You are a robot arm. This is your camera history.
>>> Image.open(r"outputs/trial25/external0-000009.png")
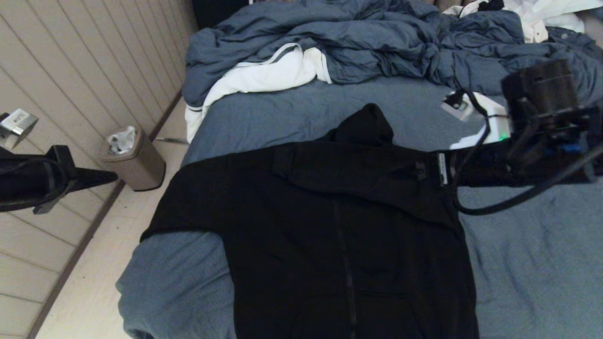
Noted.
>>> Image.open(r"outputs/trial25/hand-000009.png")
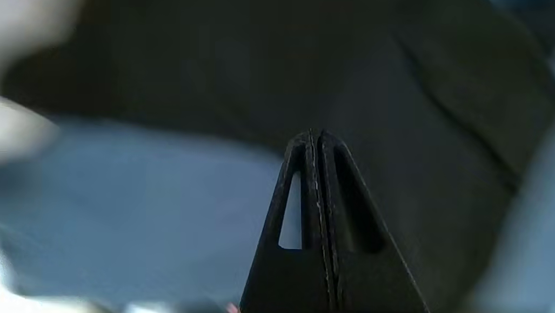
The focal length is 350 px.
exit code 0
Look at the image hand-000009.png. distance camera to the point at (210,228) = 34 cm
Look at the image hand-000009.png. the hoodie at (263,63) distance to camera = 32 cm
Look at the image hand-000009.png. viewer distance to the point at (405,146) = 45 cm
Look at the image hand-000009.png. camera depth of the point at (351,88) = 38 cm
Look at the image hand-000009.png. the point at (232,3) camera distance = 30 cm
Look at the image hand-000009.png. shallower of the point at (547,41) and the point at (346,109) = The point at (346,109)
